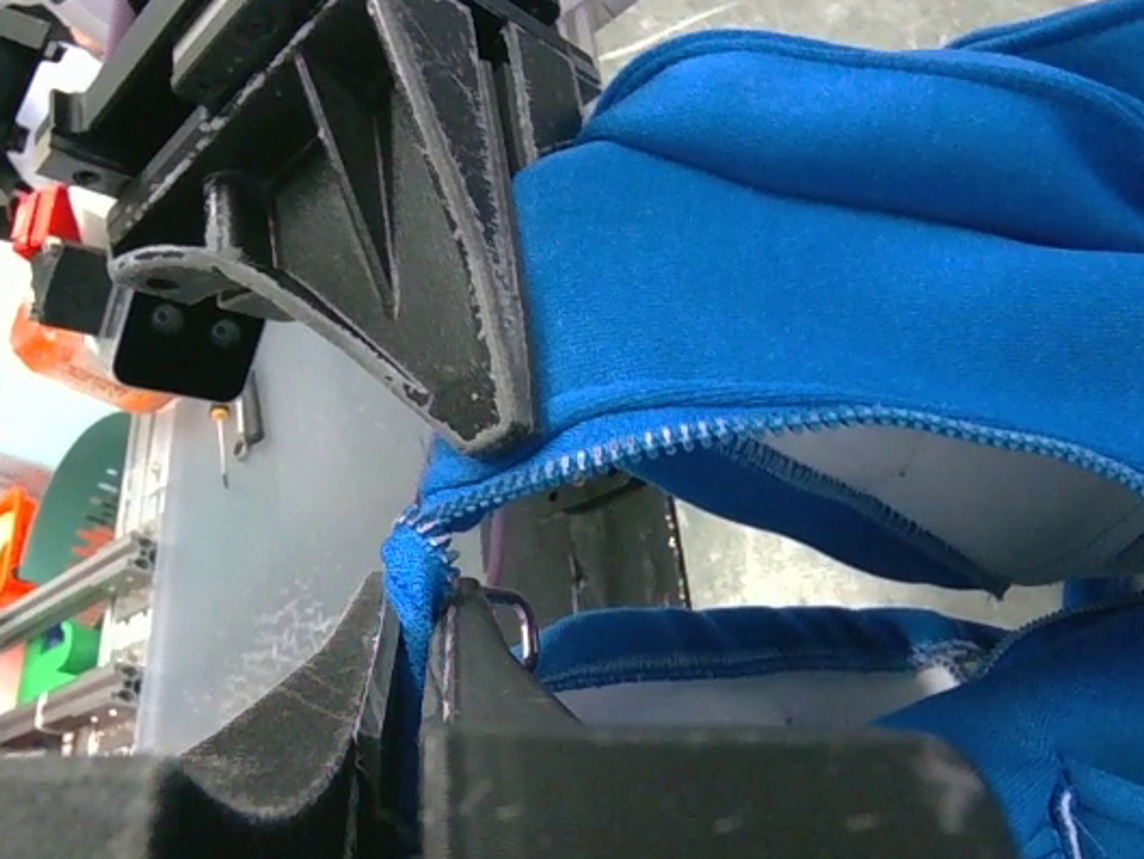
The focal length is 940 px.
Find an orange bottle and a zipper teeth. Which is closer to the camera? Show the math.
Orange bottle: pixel (52, 351), depth ≈ 82.3 cm
Zipper teeth: pixel (723, 429), depth ≈ 13.2 cm
Comparison: 13.2 < 82.3
Closer: zipper teeth
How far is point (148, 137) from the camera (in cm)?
20.0
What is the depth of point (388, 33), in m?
0.145
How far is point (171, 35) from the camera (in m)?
0.175
